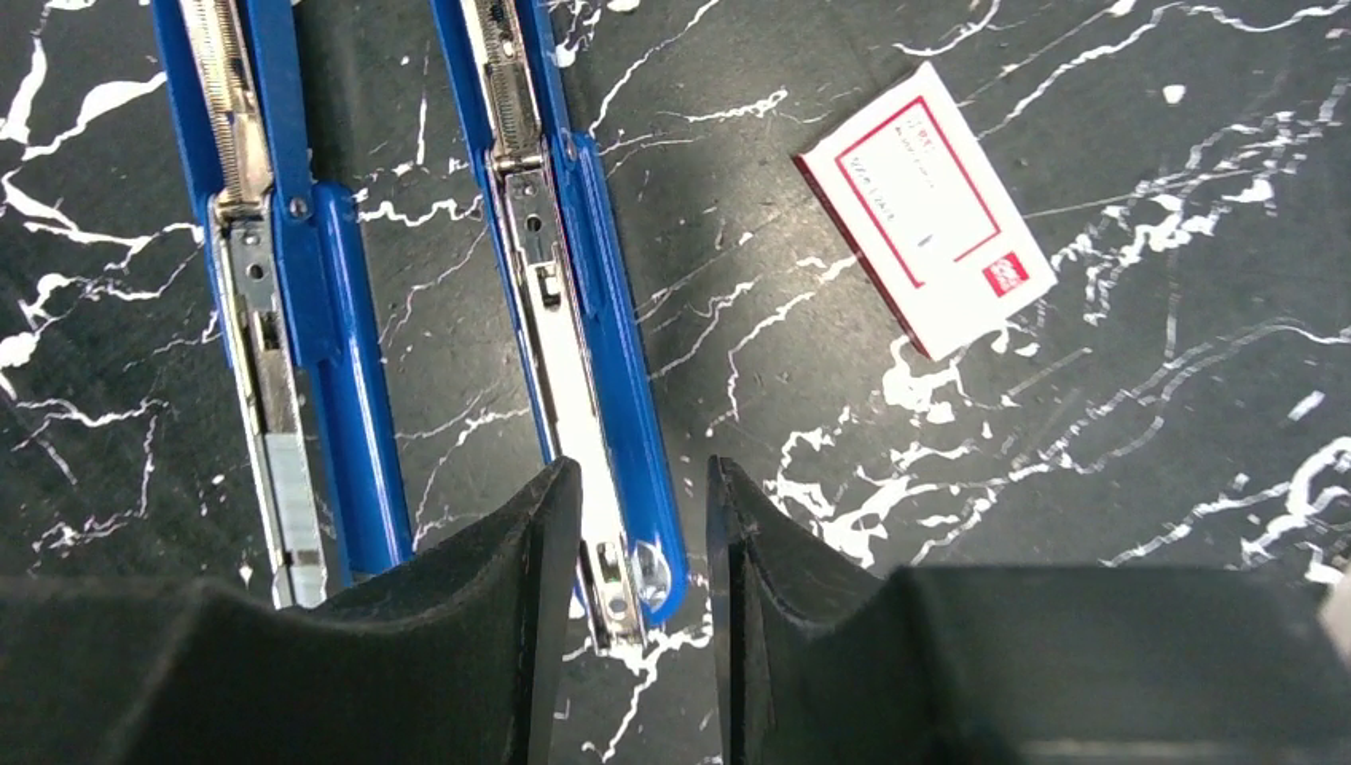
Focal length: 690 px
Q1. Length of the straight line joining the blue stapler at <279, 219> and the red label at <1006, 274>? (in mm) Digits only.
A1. 189

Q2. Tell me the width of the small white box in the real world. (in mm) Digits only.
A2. 40

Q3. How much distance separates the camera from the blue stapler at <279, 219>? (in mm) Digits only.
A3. 171

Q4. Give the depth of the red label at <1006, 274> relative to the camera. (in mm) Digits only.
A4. 185

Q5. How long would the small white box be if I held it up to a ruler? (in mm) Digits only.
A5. 69

